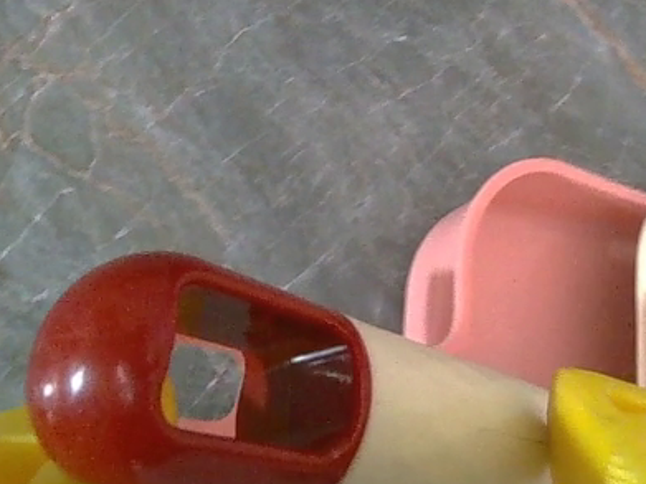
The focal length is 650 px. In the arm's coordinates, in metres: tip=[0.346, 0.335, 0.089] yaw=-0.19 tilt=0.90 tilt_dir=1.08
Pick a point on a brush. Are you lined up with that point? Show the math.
Brush: pixel (461, 413)
Spot straight below the gripper: (362, 402)
Gap right in the image ≈ 0.007 m
Gap up in the image ≈ -0.002 m
Image right, in the arm's axes = (cos(yaw), sin(yaw)) = (cos(-0.19), sin(-0.19)) = (0.982, -0.189)
Image up, in the arm's axes = (-sin(yaw), cos(yaw)) = (0.189, 0.982)
Move = gap right * image right + gap up * image up = 0.007 * (0.982, -0.189) + (-0.002) * (0.189, 0.982) = (0.006, -0.003) m
New position = tip + move = (0.346, 0.335) + (0.006, -0.003) = (0.352, 0.332) m
Distance to move = sqrt(0.006^2 + (-0.003)^2) = 0.007 m
Lined up (within 0.02 m)? 0.007 < 0.02, so yes
